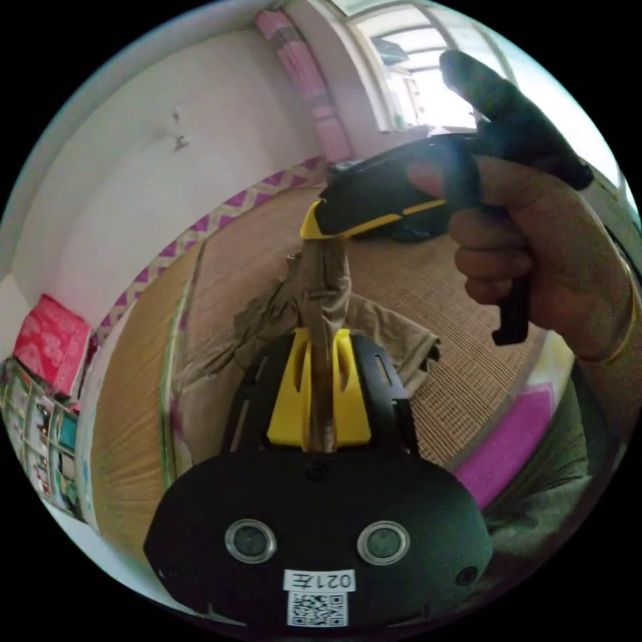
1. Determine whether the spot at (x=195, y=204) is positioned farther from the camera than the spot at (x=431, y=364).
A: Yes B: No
A
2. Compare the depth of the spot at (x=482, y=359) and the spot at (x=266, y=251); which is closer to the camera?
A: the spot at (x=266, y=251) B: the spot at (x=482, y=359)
B
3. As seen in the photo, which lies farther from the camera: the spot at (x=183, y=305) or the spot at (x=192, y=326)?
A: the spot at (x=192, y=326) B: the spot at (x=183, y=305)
B
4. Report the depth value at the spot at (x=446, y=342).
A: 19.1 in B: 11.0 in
B
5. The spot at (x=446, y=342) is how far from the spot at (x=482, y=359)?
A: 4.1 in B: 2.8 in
B
